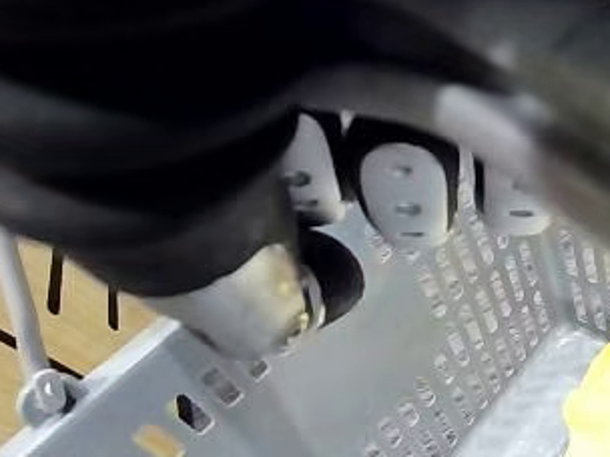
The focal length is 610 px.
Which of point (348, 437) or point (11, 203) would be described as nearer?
point (11, 203)

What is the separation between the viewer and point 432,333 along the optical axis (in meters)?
0.283

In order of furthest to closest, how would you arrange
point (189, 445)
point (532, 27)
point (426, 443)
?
point (426, 443) > point (189, 445) > point (532, 27)

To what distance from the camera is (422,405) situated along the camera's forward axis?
29.3cm

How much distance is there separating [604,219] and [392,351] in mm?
220

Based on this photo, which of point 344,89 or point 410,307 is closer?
point 344,89

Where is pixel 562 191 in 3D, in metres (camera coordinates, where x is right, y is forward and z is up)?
(0.026, 0.059, 0.004)

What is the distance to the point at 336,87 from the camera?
6.8 cm

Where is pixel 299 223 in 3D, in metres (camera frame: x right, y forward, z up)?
(-0.001, 0.098, 0.001)

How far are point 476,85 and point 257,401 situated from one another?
18.9 cm

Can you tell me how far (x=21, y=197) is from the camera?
0.070 m

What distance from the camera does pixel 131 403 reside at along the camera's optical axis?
0.195m

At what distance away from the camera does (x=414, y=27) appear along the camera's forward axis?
6.0 centimetres

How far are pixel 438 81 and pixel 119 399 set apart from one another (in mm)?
161

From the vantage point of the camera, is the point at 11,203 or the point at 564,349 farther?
the point at 564,349

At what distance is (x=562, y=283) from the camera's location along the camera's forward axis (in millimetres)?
322

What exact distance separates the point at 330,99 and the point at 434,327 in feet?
0.748

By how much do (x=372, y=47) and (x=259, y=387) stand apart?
181 mm

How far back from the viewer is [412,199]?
9.6 cm

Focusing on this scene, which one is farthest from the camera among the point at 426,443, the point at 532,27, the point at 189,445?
the point at 426,443

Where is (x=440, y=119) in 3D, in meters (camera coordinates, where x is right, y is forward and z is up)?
(0.015, 0.065, 0.012)

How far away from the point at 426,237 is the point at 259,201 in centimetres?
3.9

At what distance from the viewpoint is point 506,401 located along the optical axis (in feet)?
1.100
